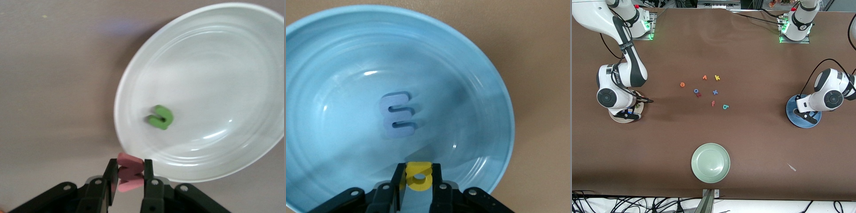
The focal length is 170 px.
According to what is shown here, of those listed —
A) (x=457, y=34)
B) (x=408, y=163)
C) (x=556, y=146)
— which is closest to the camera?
(x=457, y=34)

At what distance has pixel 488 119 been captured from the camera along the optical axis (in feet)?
0.448

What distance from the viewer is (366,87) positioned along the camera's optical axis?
0.428 feet

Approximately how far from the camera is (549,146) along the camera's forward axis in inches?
6.62

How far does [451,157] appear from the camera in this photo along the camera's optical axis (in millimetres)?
156

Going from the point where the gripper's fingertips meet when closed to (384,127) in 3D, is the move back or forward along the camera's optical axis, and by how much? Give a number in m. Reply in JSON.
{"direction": "back", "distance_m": 0.021}

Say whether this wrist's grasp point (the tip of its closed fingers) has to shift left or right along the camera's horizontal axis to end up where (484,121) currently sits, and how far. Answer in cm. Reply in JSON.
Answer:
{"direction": "right", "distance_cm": 5.5}

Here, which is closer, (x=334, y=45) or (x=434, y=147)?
(x=334, y=45)

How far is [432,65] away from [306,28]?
0.079 meters

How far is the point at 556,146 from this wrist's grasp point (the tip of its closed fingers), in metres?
0.139

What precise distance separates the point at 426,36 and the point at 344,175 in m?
0.140

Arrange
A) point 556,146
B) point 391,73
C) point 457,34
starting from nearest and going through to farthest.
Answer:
point 457,34 → point 391,73 → point 556,146

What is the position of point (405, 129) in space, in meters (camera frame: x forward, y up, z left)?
(0.140, -0.017, 0.020)

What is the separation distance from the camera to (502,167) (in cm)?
14.2

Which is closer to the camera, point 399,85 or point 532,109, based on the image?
point 399,85

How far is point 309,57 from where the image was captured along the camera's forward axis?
0.380ft

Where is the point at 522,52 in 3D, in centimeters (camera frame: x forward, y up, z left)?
(13.3, 4.4, -7.3)

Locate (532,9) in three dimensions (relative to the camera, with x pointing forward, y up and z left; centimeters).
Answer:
(12.3, 7.1, -7.5)

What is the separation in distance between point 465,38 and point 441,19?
0.031 meters

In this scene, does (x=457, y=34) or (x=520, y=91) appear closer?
(x=457, y=34)

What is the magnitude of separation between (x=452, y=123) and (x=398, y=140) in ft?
0.157

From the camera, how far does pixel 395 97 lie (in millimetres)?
131

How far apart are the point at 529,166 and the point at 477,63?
5.13 inches

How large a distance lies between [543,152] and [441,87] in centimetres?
12.7

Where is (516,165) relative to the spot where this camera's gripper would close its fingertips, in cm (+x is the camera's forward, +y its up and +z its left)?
(1.0, 0.4, -10.0)

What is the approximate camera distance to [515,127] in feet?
0.518

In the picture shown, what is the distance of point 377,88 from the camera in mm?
131
